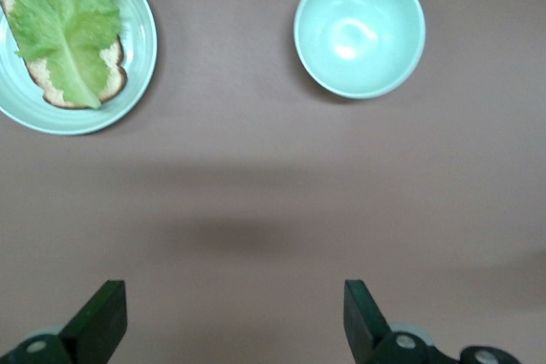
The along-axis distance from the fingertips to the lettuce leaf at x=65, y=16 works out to 22.8 centimeters.
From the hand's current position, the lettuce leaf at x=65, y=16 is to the left.
